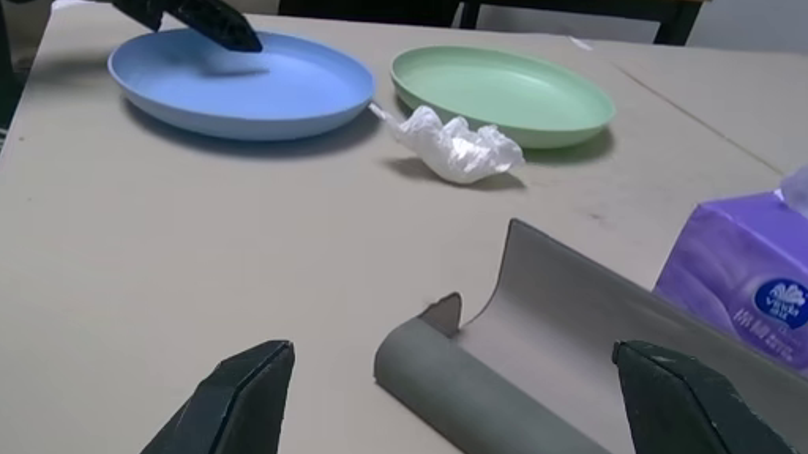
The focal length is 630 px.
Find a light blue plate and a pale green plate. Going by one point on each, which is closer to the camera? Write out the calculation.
Light blue plate: at (294, 90), depth ≈ 50.7 cm
Pale green plate: at (540, 104), depth ≈ 56.1 cm
Depths: 50.7 < 56.1
Closer to the camera: light blue plate
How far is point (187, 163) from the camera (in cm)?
38.9
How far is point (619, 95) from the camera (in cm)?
65.5
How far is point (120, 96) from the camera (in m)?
0.450
